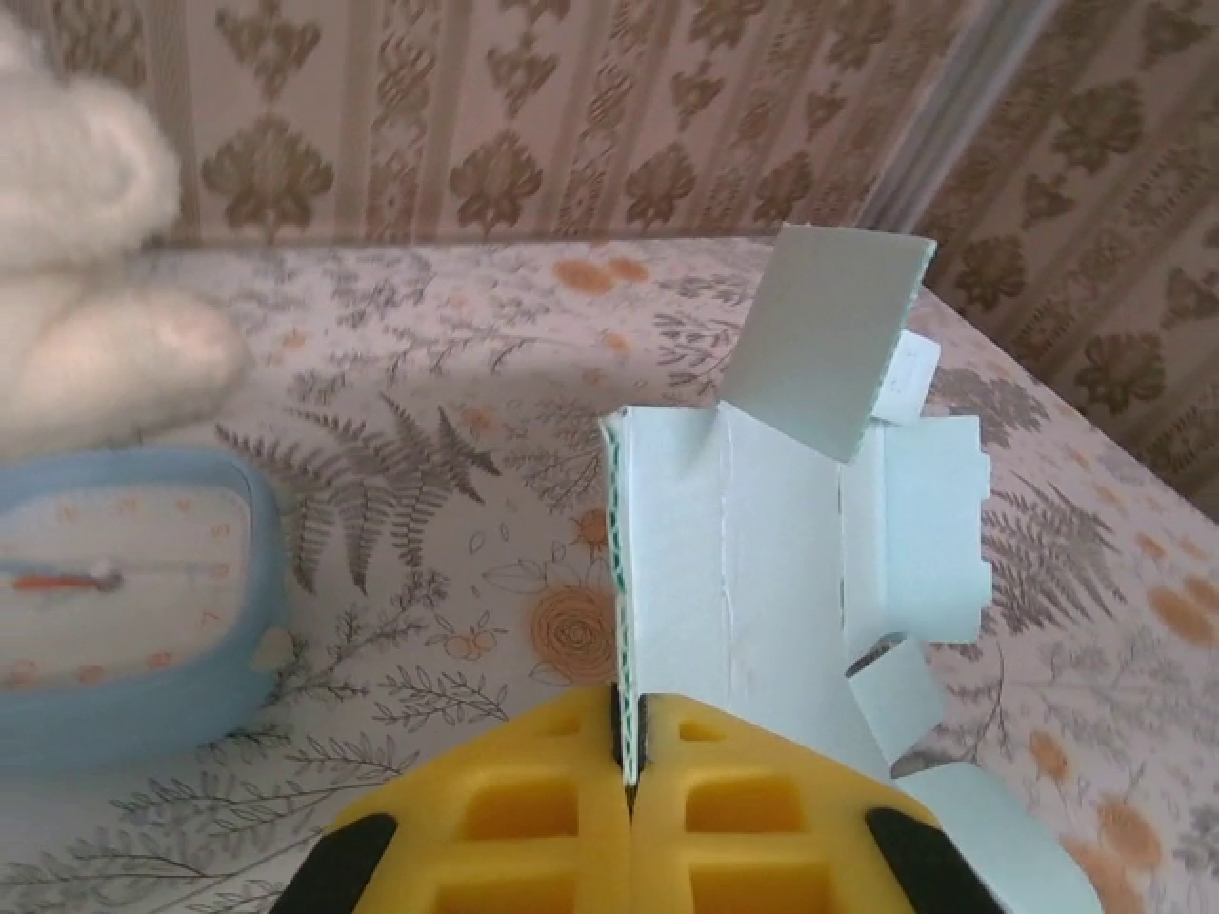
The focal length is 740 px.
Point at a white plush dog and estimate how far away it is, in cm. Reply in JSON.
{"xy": [111, 360], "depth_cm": 23.6}
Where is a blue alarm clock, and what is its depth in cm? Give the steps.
Location: (145, 642)
Opposite edges: (145, 448), (145, 758)
Apparent size = 758 - 448 = 310 px
Actual size: about 9.4 cm
Depth = focal length * actual size / apparent size = 740 * 9.4 / 310 = 22.4 cm
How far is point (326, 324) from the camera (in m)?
0.37
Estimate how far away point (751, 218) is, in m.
0.66
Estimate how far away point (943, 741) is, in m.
0.31
